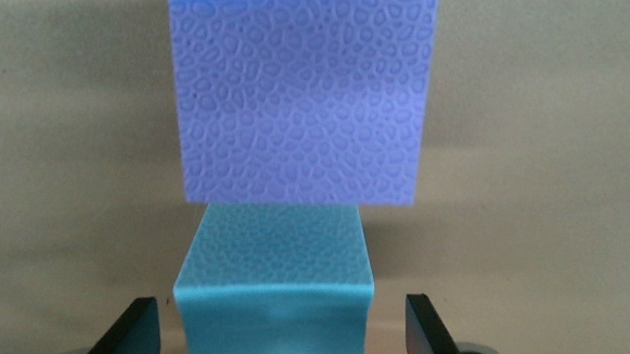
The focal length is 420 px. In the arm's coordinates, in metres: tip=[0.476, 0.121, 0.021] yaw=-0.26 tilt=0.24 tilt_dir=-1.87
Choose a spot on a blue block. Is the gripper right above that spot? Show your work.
Blue block: at (272, 291)
Going straight down, the gripper lands at: (283, 304)
Offset right in the image ≈ 0.000 m
Offset up in the image ≈ 0.037 m
Image right, in the arm's axes = (cos(yaw), sin(yaw)) = (cos(-0.26), sin(-0.26)) = (0.966, -0.257)
Image up, in the arm's axes = (-sin(yaw), cos(yaw)) = (0.257, 0.966)
Move = offset right × image right + offset up × image up = 0.000 × (0.966, -0.257) + 0.037 × (0.257, 0.966) = (0.010, 0.036) m
Goal = tip + move = (0.476, 0.121) + (0.010, 0.036) = (0.486, 0.157) m
Distance to move = √(0.010² + 0.036²) = 0.037 m
Lined up (within 0.02 m)? 0.037 ≥ 0.02, so no
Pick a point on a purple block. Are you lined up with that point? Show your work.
Purple block: at (301, 54)
Going straight down, the gripper lands at: (283, 304)
Offset right in the image ≈ 0.009 m
Offset up in the image ≈ 0.101 m
Image right, in the arm's axes = (cos(yaw), sin(yaw)) = (cos(-0.26), sin(-0.26)) = (0.966, -0.257)
Image up, in the arm's axes = (-sin(yaw), cos(yaw)) = (0.257, 0.966)
Move = offset right × image right + offset up × image up = 0.009 × (0.966, -0.257) + 0.101 × (0.257, 0.966) = (0.035, 0.095) m
Goal = tip + move = (0.476, 0.121) + (0.035, 0.095) = (0.511, 0.216) m
Distance to move = √(0.035² + 0.095²) = 0.101 m
Lined up (within 0.02 m)? 0.101 ≥ 0.02, so no
